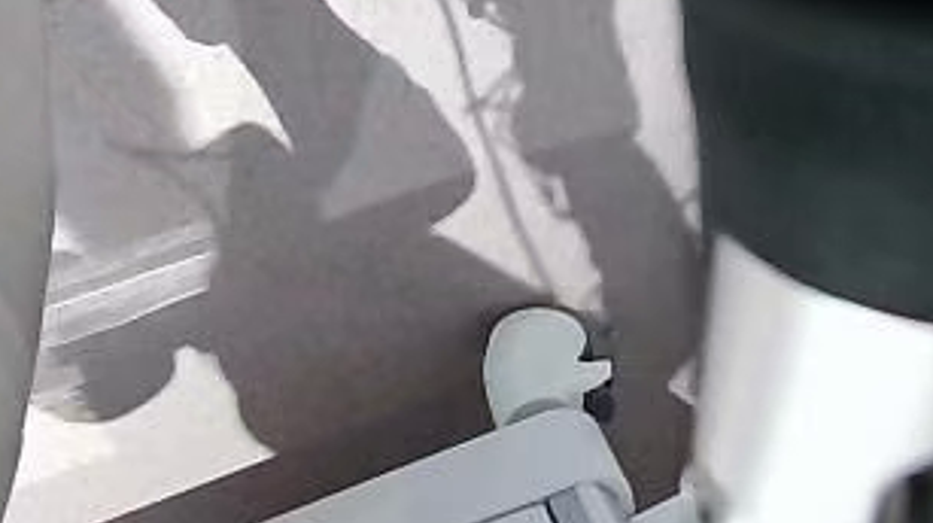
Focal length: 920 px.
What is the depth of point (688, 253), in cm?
81.7
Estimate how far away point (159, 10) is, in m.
0.678
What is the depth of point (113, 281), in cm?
74.5
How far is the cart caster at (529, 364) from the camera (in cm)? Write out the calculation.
Actual size ~ 9.0 cm
Opposite edges: (484, 374), (585, 352)
Apparent size = sqrt((585 - 484)**2 + (374 - 352)**2) = 103 px
Depth = focal length * actual size / apparent size = 920 * 9.0 / 103 = 80.4 cm
